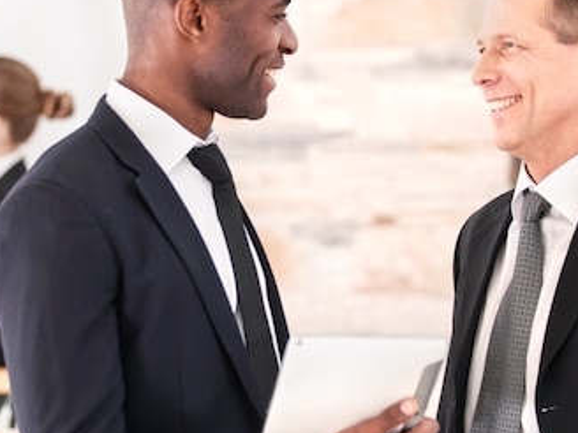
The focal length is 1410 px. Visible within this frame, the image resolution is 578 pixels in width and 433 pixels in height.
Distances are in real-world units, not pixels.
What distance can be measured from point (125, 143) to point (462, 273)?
85cm

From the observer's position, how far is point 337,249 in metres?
4.64

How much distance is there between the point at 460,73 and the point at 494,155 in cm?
29

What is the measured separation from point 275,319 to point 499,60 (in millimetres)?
616

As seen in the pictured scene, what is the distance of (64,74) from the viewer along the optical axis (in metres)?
4.67

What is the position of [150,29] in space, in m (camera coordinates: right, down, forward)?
(-0.19, -0.25, 1.89)

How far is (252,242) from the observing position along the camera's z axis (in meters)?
2.02

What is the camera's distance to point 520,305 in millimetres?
2213

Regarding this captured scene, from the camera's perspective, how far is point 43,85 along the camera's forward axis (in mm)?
4665

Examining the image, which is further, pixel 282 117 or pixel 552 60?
pixel 282 117

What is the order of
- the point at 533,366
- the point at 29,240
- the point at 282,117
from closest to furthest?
the point at 29,240 < the point at 533,366 < the point at 282,117

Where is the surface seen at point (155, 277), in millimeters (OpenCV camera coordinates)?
(-165, 75, 1741)

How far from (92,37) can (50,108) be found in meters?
0.27

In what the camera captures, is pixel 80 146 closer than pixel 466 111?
Yes

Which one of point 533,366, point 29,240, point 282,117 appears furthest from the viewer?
point 282,117

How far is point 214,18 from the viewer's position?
1.87m

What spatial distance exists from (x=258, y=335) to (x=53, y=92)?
9.72ft

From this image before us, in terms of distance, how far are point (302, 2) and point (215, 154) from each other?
9.03 feet

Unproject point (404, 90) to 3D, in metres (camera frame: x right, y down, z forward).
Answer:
(0.38, -0.41, 4.67)

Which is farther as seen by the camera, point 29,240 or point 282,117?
point 282,117

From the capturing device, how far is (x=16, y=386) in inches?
66.6

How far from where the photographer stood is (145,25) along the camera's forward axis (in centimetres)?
189

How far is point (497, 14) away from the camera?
2.33m
